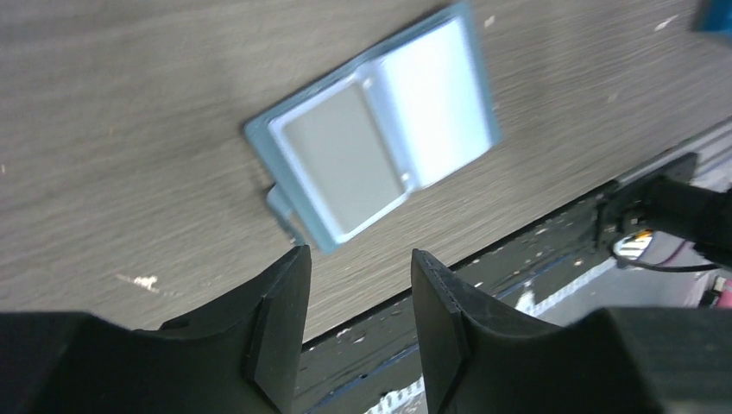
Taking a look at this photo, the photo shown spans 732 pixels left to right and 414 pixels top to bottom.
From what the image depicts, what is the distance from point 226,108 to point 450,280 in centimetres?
15.4

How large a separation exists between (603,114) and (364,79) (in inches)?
10.98

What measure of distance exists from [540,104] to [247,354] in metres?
0.322

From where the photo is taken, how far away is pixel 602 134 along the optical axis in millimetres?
379

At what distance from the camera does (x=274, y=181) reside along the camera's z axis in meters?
0.226

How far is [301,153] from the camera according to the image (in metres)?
0.218

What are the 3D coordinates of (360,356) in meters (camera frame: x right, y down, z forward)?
(-0.005, 0.127, 0.317)

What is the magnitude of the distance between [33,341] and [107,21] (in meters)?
0.181

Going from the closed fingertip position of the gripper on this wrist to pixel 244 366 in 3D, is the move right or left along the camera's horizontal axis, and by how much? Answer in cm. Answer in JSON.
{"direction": "left", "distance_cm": 1.9}

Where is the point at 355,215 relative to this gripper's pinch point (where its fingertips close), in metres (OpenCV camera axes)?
(-0.004, -0.013, 0.101)

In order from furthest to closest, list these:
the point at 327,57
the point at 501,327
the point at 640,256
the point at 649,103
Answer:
the point at 640,256 > the point at 649,103 > the point at 327,57 > the point at 501,327

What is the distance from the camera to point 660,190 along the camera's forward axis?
0.437 metres

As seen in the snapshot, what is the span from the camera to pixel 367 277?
0.950ft

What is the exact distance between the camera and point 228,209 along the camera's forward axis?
21.8 cm

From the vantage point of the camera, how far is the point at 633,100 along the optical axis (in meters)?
0.382

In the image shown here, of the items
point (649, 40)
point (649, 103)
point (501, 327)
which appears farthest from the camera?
point (649, 103)

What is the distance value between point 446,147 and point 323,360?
19.1 cm

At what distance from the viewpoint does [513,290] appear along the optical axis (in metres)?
0.392

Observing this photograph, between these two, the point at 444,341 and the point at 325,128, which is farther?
the point at 325,128

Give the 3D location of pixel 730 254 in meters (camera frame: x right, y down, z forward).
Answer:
(0.364, 0.047, 0.369)

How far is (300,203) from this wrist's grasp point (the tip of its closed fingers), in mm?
93

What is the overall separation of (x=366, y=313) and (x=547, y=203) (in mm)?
215

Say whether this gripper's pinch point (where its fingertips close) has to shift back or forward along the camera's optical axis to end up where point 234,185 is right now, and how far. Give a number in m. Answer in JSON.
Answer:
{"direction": "forward", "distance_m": 0.065}

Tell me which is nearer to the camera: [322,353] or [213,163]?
[213,163]

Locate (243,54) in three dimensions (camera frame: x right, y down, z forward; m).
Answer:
(-0.064, -0.080, 0.193)

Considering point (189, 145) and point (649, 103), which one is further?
point (649, 103)

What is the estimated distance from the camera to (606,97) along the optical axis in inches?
14.09
